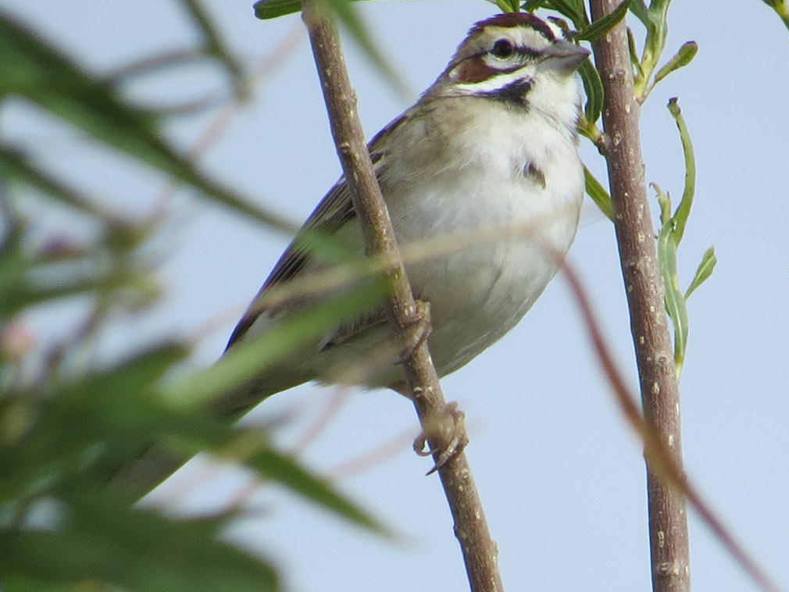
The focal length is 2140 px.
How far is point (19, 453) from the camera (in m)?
0.203
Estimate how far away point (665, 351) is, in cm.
35.5
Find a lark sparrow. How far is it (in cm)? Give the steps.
Pixel: (441, 195)
Endpoints: (143, 490), (586, 51)
Span in pixels = √((586 - 143)² + (490 - 51)²) = 624 px
Real span ≈ 14.5 cm
Depth = focal length · real span / span in pixels = 2140 · 14.5 / 624 = 49.7 cm
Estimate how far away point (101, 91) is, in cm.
20.2
